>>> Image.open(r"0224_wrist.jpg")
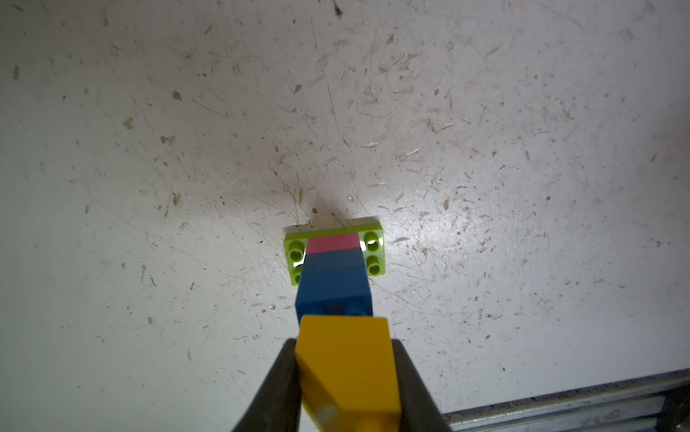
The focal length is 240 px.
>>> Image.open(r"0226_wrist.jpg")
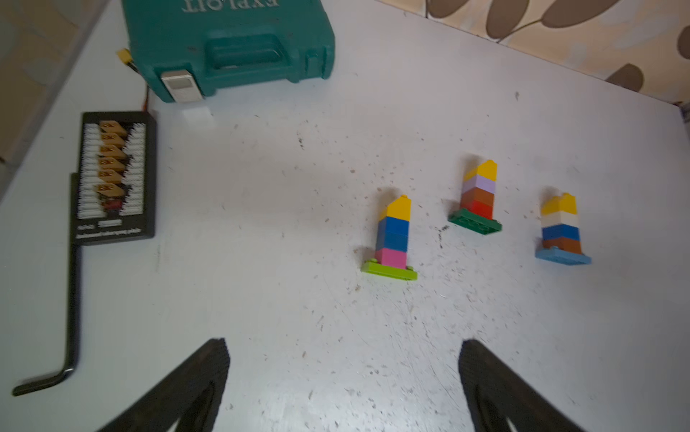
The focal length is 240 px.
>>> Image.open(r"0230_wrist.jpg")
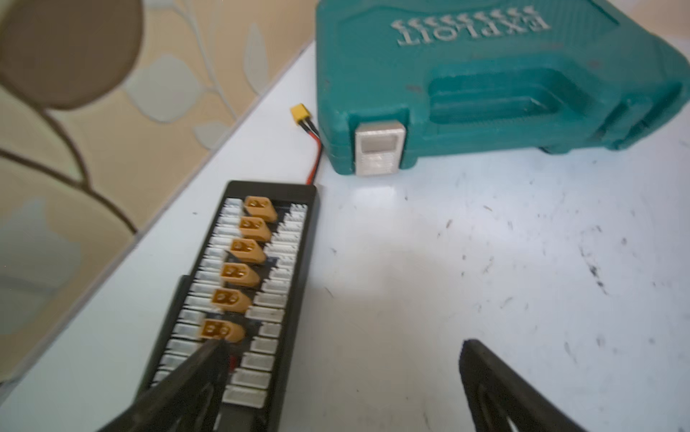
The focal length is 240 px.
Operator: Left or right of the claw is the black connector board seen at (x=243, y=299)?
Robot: left
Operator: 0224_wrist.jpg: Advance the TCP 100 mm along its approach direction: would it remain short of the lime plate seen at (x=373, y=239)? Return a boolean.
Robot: false
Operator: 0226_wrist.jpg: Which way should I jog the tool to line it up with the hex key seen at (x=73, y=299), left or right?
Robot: left
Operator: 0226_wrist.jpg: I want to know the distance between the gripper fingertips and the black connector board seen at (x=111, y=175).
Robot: around 309 mm
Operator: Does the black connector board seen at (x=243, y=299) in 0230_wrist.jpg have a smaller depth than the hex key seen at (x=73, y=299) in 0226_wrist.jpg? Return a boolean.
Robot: true
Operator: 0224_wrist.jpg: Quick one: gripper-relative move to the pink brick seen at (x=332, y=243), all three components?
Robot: left: 6 mm, up: 11 mm and forward: 57 mm
